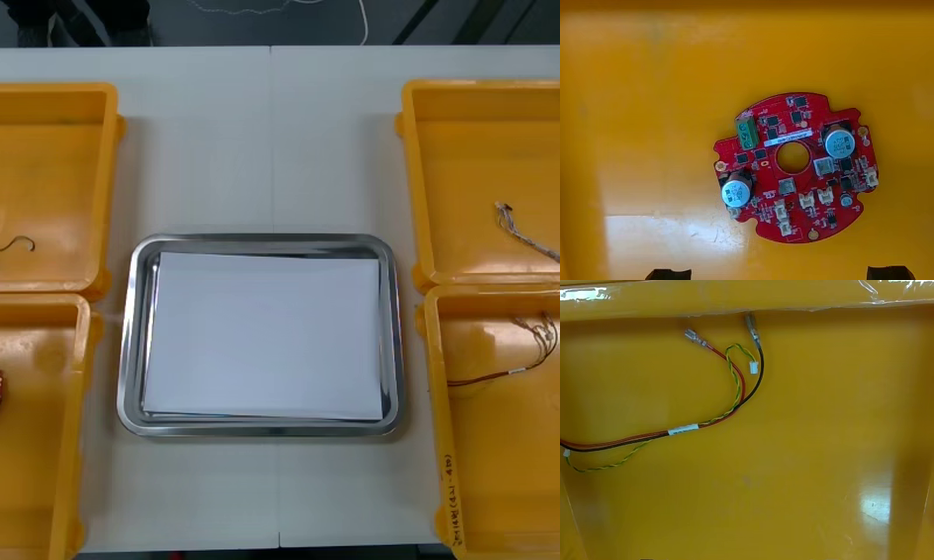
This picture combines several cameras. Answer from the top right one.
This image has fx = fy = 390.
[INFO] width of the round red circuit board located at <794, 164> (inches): 3.5
